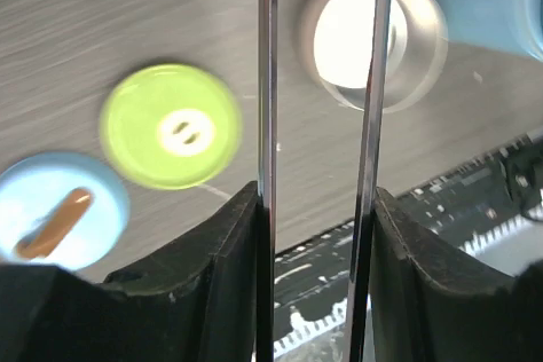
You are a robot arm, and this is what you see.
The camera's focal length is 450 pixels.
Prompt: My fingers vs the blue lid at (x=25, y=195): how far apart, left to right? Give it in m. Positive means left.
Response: 0.241

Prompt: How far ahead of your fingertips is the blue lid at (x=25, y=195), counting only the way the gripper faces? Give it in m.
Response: 0.115

